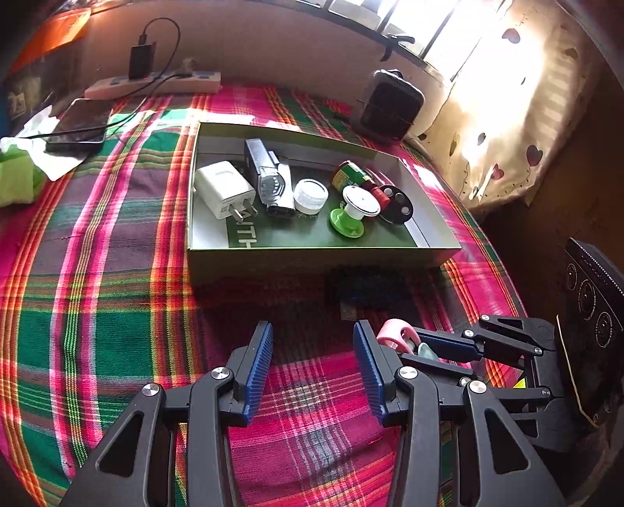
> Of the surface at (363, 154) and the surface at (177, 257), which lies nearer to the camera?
The surface at (177, 257).
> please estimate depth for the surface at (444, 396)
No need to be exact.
7 centimeters.
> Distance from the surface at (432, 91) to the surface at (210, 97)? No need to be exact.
57 centimeters.
